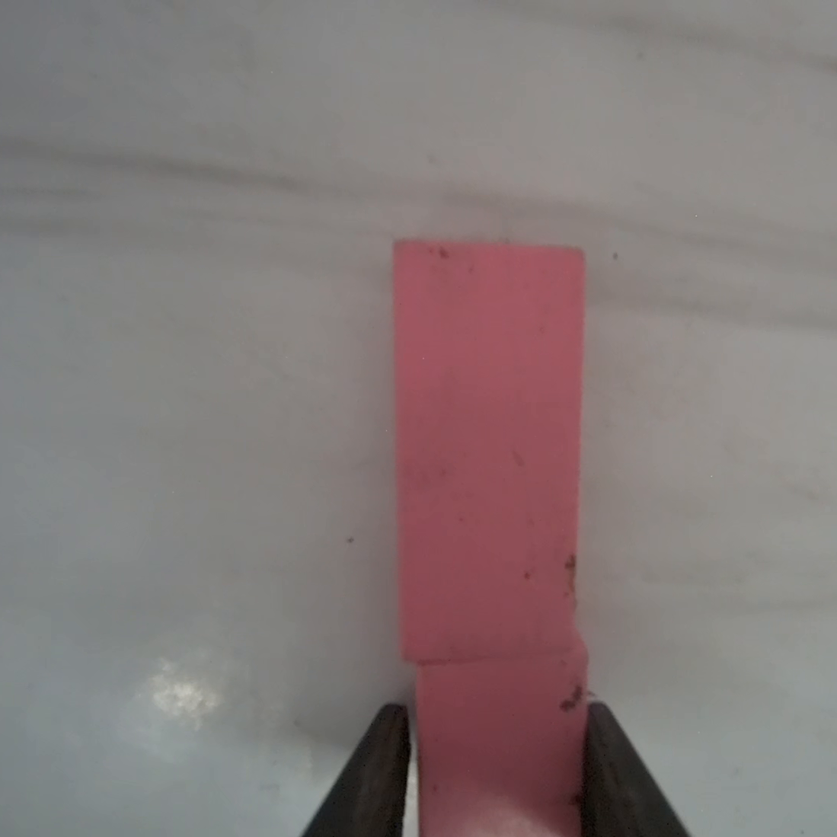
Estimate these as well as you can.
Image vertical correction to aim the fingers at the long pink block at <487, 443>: Up
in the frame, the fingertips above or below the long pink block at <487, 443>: Below
